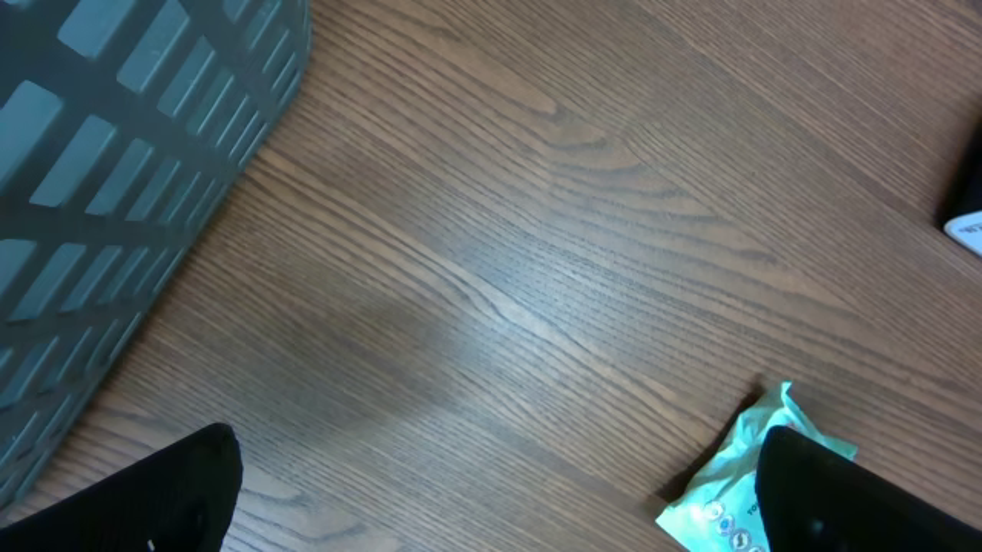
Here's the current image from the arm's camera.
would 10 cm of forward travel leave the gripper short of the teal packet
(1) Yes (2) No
1
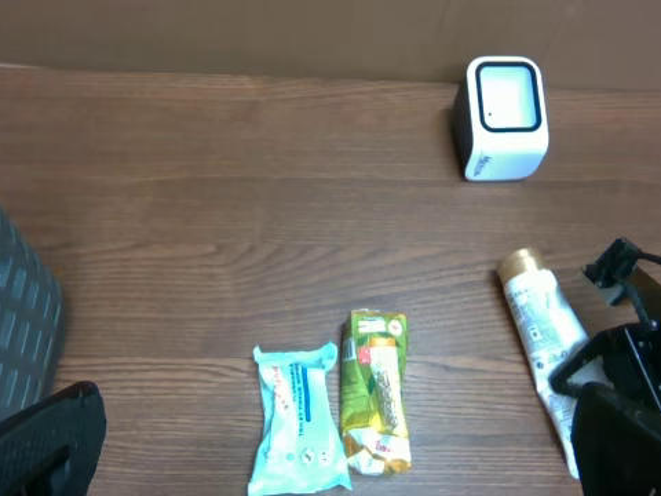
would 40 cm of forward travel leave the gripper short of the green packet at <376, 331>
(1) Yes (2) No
2
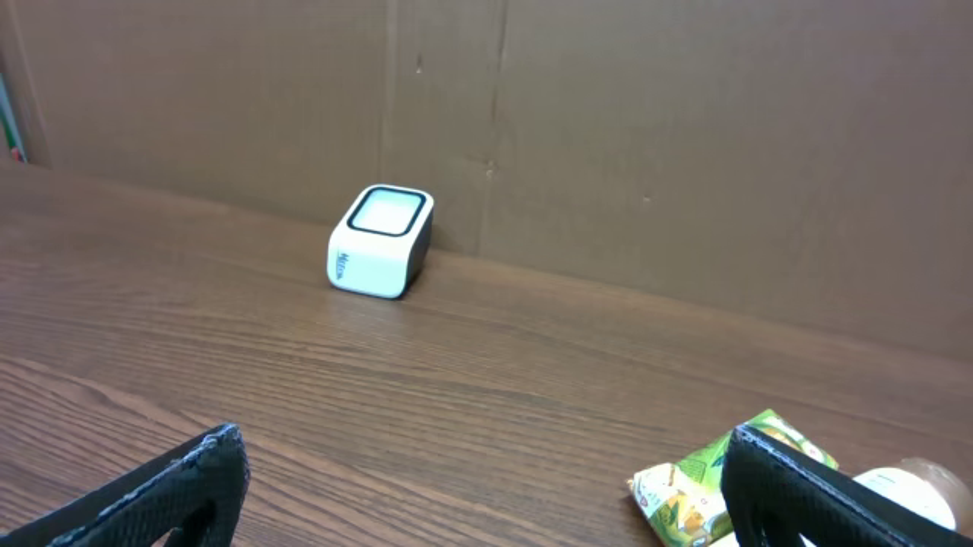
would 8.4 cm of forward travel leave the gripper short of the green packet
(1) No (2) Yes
2
